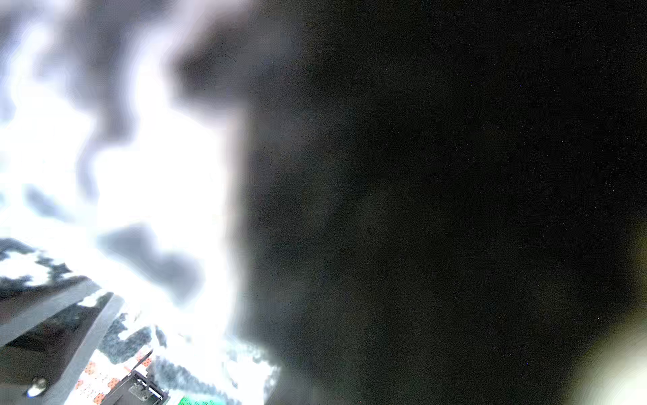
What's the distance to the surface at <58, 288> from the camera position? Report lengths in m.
0.110 metres.
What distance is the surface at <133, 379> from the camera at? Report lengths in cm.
41.4 centimetres.
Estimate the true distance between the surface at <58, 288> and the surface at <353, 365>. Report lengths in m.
0.147 metres.
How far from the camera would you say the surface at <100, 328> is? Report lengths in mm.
133 millimetres.
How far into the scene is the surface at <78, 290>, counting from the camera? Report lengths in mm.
119 millimetres.
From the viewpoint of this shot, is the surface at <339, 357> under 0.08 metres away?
Yep.
